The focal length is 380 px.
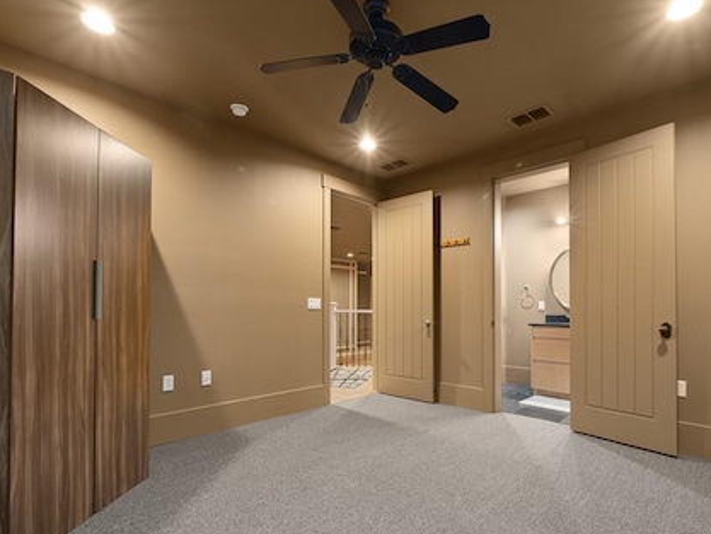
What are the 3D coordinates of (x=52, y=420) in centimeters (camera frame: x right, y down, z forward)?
(-136, 71, 175)

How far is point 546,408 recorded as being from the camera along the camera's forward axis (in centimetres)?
388

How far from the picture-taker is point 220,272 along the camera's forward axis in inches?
137

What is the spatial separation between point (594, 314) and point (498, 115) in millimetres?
1857

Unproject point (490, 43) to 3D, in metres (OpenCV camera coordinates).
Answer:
(0.85, -1.36, 2.49)

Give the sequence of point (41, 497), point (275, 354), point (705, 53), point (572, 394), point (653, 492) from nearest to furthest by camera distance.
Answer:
1. point (41, 497)
2. point (653, 492)
3. point (705, 53)
4. point (572, 394)
5. point (275, 354)

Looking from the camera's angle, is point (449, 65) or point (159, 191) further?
point (159, 191)

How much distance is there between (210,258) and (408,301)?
2.19 meters

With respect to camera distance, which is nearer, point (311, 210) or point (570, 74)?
point (570, 74)

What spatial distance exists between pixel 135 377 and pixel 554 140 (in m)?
3.84

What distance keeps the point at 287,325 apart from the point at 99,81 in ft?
7.87

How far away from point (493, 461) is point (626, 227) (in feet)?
6.77

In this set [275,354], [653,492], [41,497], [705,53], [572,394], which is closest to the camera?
[41,497]

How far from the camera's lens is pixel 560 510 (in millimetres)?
1794

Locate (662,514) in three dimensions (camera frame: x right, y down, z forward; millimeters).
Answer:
(1549, 1249, 1726)

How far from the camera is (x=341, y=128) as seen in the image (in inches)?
143

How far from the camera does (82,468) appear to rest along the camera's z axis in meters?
1.88

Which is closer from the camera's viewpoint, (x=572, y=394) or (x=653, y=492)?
(x=653, y=492)

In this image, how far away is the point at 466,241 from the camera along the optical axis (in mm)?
4142

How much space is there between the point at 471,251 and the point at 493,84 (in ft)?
5.48

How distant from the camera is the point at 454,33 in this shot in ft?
6.42

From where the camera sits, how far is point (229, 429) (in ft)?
10.8

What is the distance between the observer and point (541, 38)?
7.97ft
